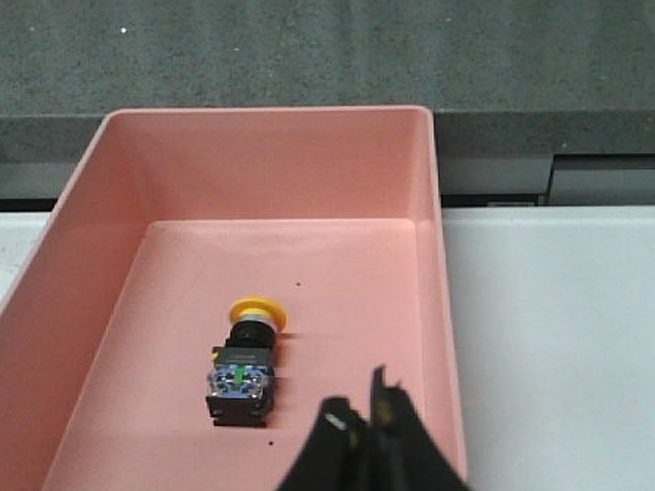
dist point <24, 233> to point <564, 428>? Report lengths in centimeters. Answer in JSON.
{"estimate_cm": 44.1}

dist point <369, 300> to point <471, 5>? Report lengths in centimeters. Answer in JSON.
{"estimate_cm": 33.2}

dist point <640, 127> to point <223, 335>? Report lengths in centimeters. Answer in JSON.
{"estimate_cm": 34.3}

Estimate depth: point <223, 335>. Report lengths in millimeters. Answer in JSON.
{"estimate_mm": 504}

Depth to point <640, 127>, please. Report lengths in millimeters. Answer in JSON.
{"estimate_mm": 540}

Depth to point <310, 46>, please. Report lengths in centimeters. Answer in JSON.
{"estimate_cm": 63.7}

